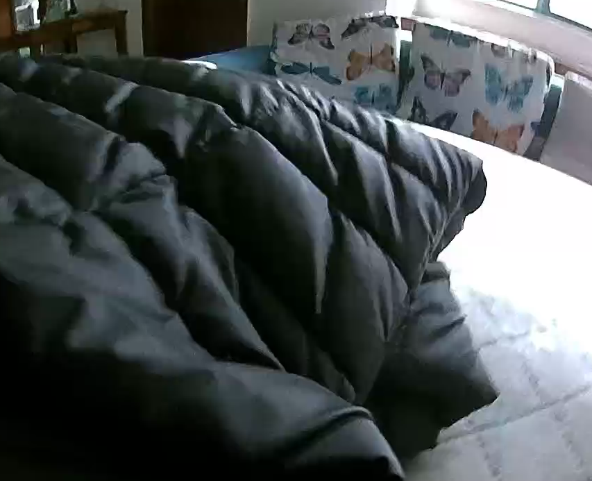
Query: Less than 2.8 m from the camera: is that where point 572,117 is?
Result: Yes.
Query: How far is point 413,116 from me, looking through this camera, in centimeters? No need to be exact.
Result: 148
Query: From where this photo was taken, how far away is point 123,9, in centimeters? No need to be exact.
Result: 204
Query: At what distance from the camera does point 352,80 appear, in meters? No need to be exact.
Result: 1.53
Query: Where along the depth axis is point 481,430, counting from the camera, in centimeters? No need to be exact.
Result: 17
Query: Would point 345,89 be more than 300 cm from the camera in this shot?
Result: No.
